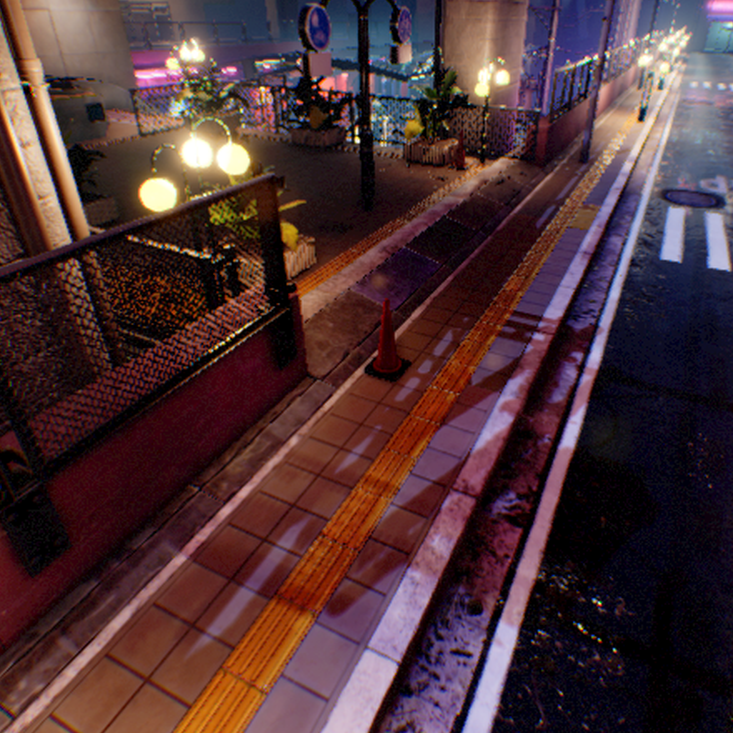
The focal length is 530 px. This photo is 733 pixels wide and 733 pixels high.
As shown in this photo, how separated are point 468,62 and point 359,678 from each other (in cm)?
1315

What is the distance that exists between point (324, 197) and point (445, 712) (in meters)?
8.81

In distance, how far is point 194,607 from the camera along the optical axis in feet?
12.4

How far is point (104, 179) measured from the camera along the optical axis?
11392mm

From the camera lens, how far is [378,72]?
2496 centimetres

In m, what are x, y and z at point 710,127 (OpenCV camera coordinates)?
(13.10, -9.08, 18.06)

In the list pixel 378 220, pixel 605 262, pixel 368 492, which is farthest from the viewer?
pixel 378 220

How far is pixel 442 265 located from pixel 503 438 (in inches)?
145

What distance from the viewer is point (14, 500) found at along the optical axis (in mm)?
3085

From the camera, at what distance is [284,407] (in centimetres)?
529

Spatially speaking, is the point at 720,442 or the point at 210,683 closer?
the point at 210,683

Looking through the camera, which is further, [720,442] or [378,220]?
[378,220]

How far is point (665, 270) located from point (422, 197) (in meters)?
4.66

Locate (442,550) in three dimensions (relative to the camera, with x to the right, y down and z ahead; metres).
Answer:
(0.58, 1.31, 3.96)

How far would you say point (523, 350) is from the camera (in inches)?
236

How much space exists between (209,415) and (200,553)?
1.03 metres

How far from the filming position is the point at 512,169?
1176 centimetres

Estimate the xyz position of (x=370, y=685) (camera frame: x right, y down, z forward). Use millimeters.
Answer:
(56, 1813, 3282)

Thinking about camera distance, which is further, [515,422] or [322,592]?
[515,422]

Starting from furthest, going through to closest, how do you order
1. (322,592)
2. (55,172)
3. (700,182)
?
(700,182)
(55,172)
(322,592)

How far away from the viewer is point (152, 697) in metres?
3.35

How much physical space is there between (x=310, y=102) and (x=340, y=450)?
11.2 meters

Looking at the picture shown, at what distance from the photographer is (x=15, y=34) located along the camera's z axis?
4.27 m
